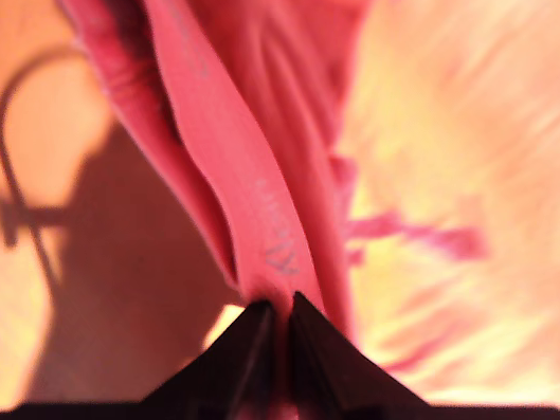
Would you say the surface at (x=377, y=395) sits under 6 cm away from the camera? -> No.
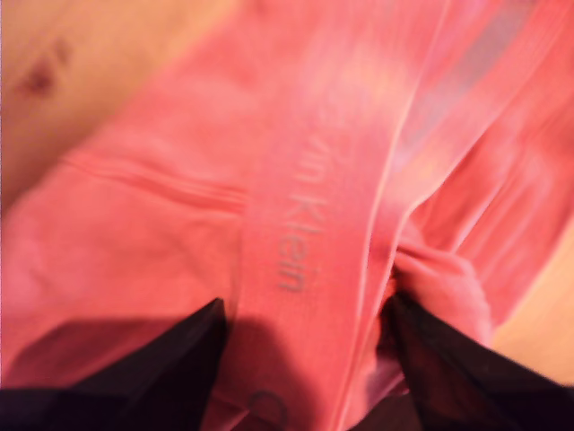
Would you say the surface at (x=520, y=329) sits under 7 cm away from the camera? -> No.
